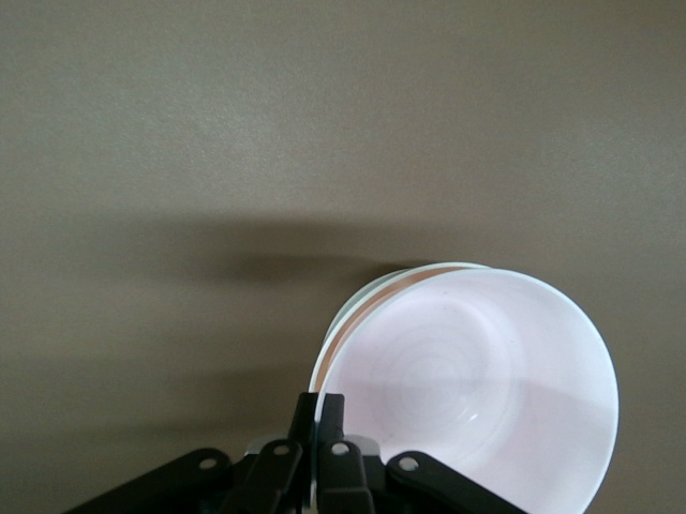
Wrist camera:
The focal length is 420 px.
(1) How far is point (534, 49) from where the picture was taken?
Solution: about 20.4cm
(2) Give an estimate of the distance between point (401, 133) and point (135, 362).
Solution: about 16.7cm
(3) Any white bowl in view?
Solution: yes
